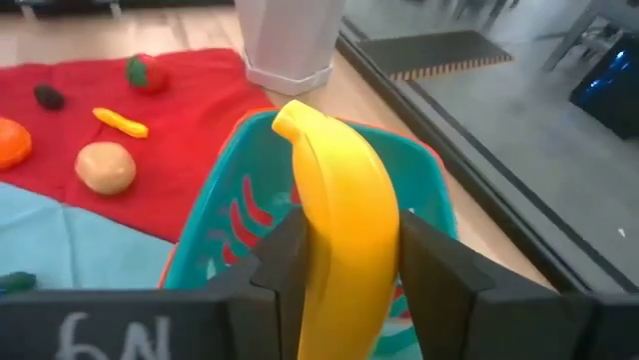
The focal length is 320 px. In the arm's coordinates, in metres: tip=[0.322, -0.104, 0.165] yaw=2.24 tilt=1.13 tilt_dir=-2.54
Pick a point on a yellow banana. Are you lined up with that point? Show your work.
Yellow banana: at (339, 201)
Spot straight below the gripper: (349, 233)
Error right in the image ≈ -0.008 m
Error up in the image ≈ -0.002 m
Image right, in the arm's axes = (cos(yaw), sin(yaw)) = (cos(2.24), sin(2.24)) = (-0.620, 0.784)
Image up, in the arm's axes = (-sin(yaw), cos(yaw)) = (-0.784, -0.620)
Move = error right × image right + error up × image up = -0.008 × (-0.620, 0.784) + (-0.002) × (-0.784, -0.620) = (0.007, -0.005) m
Target = tip + move = (0.322, -0.104) + (0.007, -0.005) = (0.329, -0.109) m
Distance to move = √(0.007² + (-0.005)²) = 0.009 m
Lined up (within 0.02 m)? 0.009 < 0.02, so yes
